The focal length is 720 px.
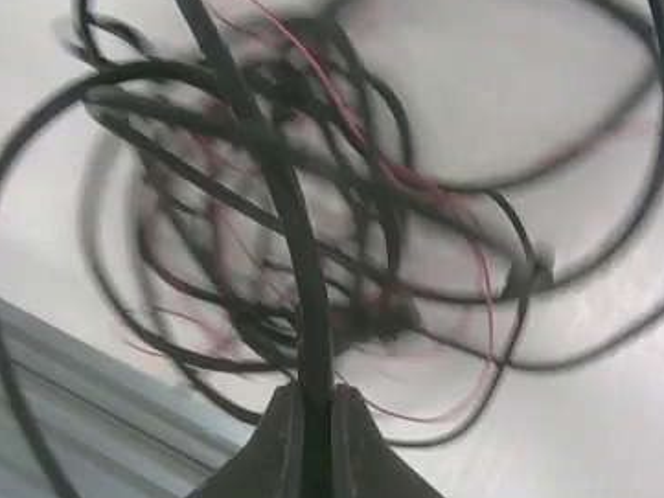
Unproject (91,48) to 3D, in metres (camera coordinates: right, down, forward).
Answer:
(-0.109, -0.090, 0.333)

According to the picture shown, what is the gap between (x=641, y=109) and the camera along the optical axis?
295 mm

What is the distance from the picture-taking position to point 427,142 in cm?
31.4

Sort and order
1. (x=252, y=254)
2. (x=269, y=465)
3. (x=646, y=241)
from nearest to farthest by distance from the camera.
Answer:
(x=269, y=465)
(x=646, y=241)
(x=252, y=254)

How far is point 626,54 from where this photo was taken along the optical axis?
0.970ft

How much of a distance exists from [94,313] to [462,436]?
188 mm

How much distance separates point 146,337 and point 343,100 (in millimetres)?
146

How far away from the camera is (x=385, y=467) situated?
9.5 cm

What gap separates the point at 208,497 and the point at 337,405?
0.141ft

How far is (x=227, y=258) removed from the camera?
32.6 centimetres

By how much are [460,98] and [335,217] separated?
73 mm

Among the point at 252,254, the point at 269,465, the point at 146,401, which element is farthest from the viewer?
the point at 146,401

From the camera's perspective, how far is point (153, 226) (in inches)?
13.42

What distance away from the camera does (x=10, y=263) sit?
14.28 inches

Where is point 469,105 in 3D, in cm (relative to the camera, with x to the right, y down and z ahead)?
(5.8, -6.0, 30.9)

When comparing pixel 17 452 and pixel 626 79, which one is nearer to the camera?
pixel 626 79

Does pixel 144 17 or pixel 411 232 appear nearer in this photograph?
pixel 411 232

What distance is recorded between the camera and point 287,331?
320mm

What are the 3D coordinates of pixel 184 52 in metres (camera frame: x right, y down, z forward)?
(-0.067, -0.089, 0.337)

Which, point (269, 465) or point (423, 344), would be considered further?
point (423, 344)

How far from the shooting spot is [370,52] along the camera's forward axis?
31.8cm

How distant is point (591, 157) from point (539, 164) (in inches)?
0.81

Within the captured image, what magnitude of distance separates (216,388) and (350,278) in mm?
90
